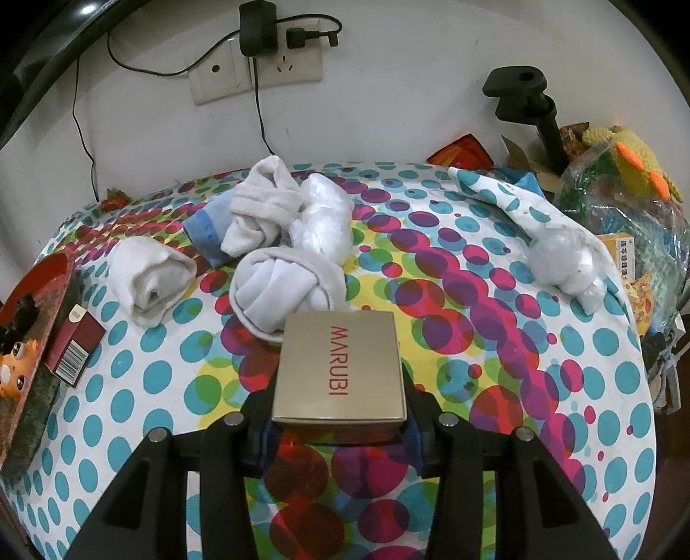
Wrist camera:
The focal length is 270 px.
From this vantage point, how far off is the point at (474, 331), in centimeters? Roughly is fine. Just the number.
14
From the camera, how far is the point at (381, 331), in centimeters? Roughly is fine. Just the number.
10
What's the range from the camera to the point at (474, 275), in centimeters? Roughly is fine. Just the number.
17
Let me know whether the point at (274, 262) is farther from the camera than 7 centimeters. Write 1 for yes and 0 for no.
1
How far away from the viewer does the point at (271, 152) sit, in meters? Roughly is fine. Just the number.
0.31
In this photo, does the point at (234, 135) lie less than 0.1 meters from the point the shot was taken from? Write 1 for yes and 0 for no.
0
